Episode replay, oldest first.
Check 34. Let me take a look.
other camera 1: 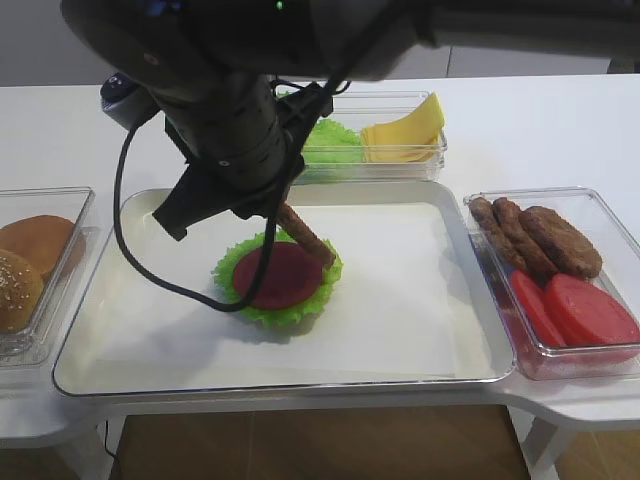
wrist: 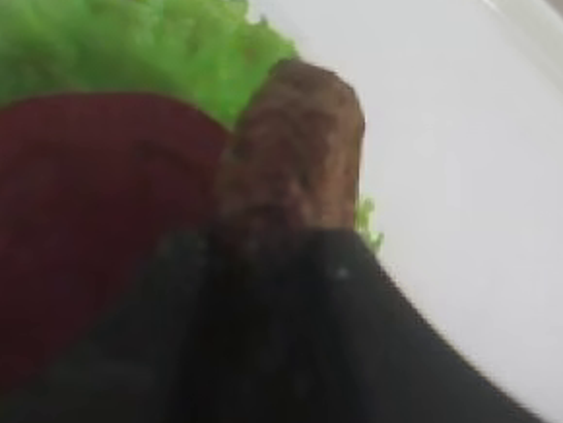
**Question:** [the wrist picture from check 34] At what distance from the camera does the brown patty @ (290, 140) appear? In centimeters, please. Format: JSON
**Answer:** {"answer_cm": 12.6}

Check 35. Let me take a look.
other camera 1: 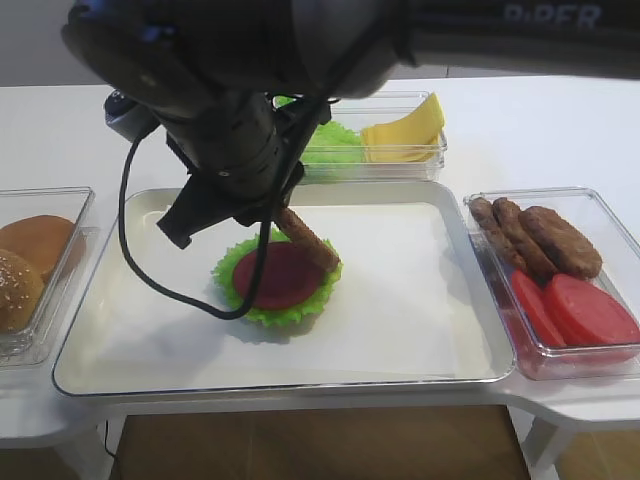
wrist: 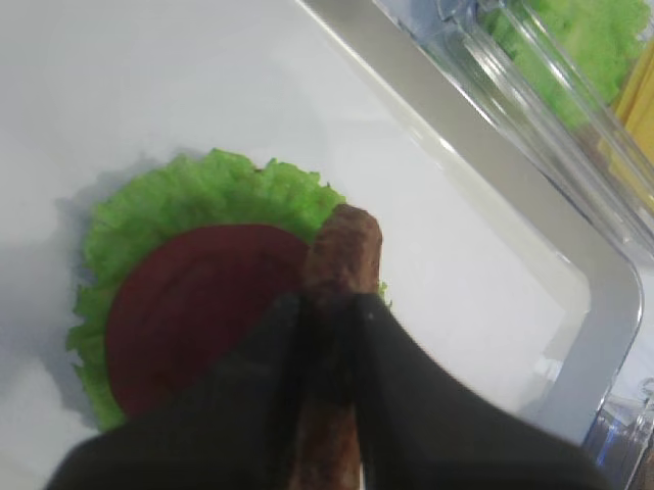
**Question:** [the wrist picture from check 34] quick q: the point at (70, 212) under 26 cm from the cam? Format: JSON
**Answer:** {"answer": true}

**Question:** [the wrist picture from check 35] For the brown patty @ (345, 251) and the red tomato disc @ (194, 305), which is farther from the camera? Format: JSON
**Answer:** {"answer": "red tomato disc"}

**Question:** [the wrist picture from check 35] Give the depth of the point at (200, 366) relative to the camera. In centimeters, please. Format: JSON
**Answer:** {"answer_cm": 17.2}

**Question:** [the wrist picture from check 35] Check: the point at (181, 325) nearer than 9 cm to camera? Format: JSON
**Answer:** {"answer": false}

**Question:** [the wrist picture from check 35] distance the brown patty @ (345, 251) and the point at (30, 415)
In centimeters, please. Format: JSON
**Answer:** {"answer_cm": 13.4}

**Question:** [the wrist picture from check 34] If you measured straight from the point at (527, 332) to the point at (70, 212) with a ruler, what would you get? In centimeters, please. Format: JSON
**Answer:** {"answer_cm": 14.1}

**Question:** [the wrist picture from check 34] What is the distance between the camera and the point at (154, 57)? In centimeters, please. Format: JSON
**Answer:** {"answer_cm": 19.7}

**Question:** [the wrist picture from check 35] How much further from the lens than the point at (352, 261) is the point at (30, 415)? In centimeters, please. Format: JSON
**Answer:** {"answer_cm": 5.2}

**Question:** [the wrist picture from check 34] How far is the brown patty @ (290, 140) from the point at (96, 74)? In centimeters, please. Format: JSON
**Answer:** {"answer_cm": 8.0}

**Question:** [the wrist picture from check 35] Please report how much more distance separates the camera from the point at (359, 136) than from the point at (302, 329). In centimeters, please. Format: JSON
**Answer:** {"answer_cm": 12.0}

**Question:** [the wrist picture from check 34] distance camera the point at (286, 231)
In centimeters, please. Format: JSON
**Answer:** {"answer_cm": 11.6}

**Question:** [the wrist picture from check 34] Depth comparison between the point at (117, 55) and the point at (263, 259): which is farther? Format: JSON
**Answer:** {"answer": "point at (117, 55)"}

